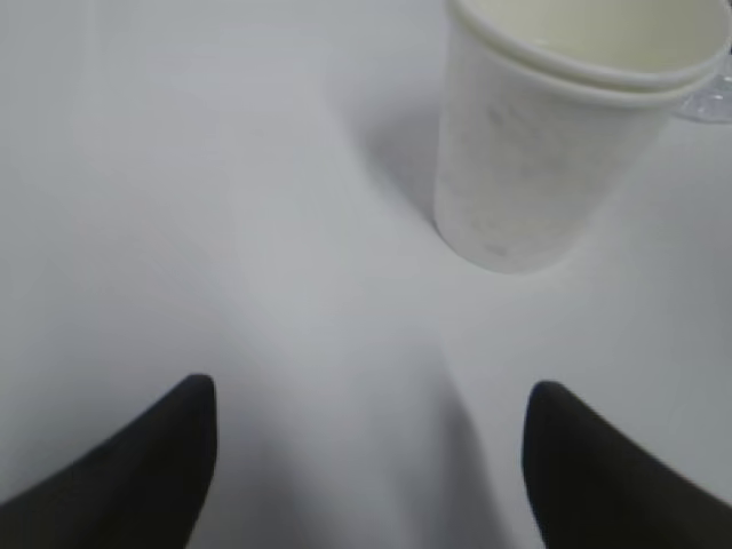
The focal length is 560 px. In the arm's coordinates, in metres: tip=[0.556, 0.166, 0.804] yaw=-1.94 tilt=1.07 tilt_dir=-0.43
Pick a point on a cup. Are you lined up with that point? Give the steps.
Cup: at (534, 54)
Going straight down, the gripper lands at: (361, 460)
Error right in the picture ≈ 0.030 m
Error up in the picture ≈ 0.062 m
Picture right, in the arm's axes = (cos(yaw), sin(yaw)) = (cos(-1.94), sin(-1.94)) = (-0.361, -0.933)
Picture up, in the arm's axes = (-sin(yaw), cos(yaw)) = (0.933, -0.361)
Move = error right * picture right + error up * picture up = 0.030 * (-0.361, -0.933) + 0.062 * (0.933, -0.361) = (0.047, -0.050) m
New position = tip + move = (0.556, 0.166) + (0.047, -0.050) = (0.603, 0.116) m
Length of the move = sqrt(0.047^2 + (-0.050)^2) = 0.069 m
Lined up (within 0.02 m)? 0.069 >= 0.02, so no
